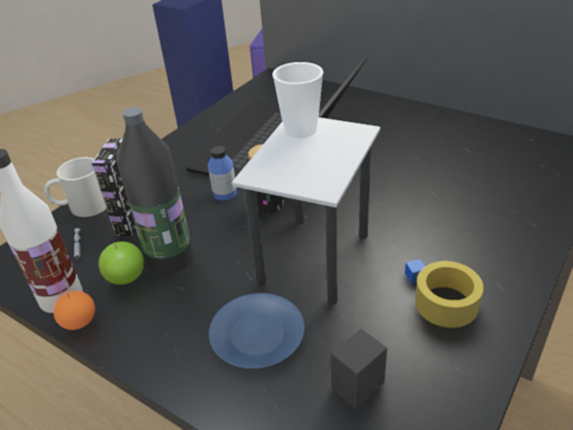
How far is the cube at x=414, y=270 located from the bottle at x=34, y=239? 622 mm
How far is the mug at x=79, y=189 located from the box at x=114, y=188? 133 mm
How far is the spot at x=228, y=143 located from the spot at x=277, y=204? 292 mm
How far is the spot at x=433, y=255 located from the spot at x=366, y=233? 130 mm
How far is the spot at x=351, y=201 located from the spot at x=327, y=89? 527 mm
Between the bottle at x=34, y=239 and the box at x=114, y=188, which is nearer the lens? the bottle
